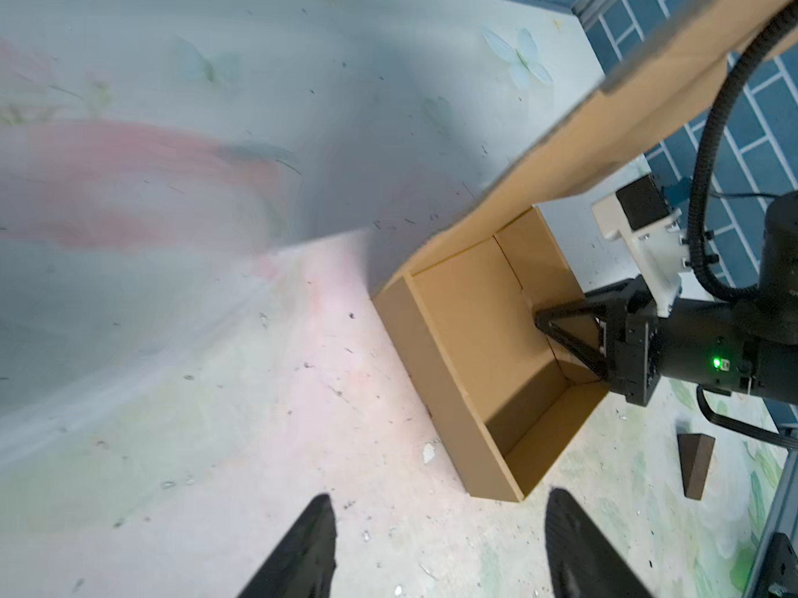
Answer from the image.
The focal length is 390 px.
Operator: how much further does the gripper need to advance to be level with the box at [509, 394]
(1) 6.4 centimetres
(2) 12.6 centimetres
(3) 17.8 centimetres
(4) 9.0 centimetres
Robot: 3
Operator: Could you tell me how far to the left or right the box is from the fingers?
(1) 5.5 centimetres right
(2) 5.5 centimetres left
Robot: 1
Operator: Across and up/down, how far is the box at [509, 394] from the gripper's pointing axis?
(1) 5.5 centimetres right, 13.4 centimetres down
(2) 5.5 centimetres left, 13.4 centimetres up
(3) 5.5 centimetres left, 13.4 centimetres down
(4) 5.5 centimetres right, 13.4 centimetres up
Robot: 1
